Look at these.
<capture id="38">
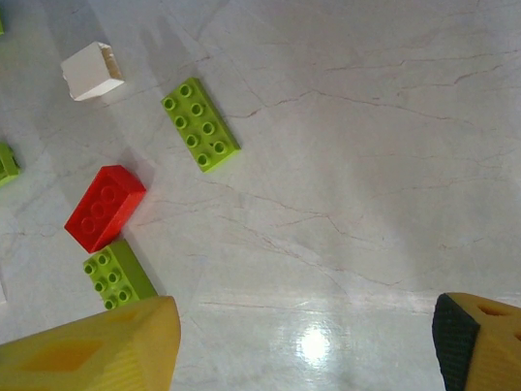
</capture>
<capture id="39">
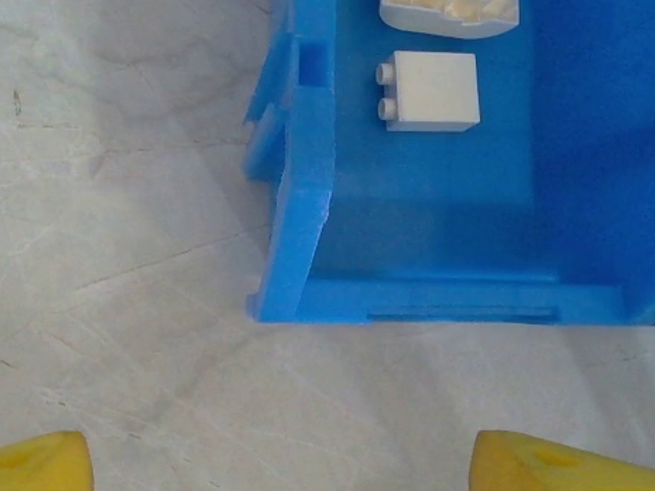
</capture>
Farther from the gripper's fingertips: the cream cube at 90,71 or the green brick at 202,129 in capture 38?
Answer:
cream cube
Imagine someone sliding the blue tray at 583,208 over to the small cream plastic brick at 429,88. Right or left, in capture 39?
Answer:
left
